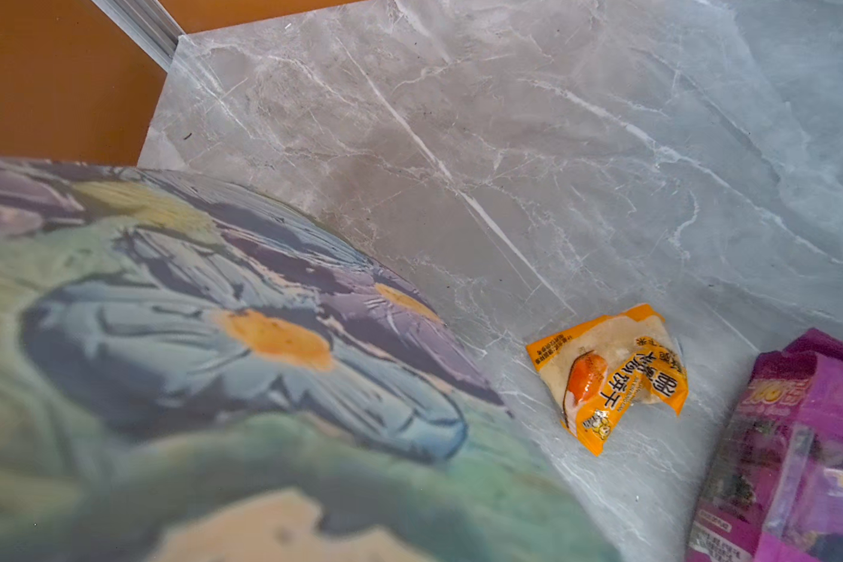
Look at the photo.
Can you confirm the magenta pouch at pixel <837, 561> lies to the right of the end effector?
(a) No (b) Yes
(b) Yes
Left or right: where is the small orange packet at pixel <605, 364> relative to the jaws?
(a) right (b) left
(a) right
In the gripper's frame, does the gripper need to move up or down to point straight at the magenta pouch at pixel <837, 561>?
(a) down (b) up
(a) down
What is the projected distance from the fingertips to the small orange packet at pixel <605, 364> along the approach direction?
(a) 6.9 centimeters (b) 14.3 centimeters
(b) 14.3 centimeters
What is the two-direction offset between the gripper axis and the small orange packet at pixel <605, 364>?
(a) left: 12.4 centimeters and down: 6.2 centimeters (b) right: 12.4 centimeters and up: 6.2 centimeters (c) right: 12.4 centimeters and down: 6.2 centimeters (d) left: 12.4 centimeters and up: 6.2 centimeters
(c) right: 12.4 centimeters and down: 6.2 centimeters
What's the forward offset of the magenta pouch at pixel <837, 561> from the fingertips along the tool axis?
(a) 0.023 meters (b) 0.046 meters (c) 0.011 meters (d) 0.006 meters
(b) 0.046 meters
